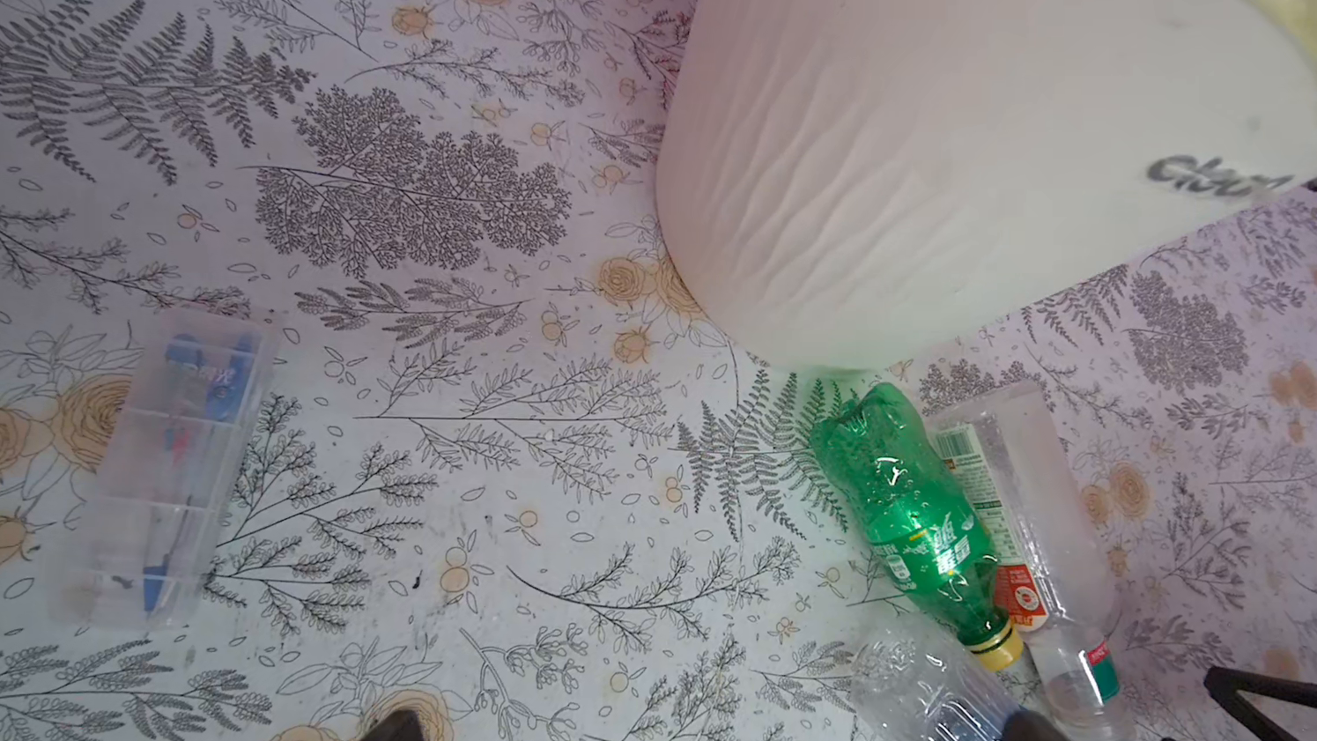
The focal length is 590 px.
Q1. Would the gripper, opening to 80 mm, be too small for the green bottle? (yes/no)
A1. No.

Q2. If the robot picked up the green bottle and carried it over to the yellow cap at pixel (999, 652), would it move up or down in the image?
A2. Down.

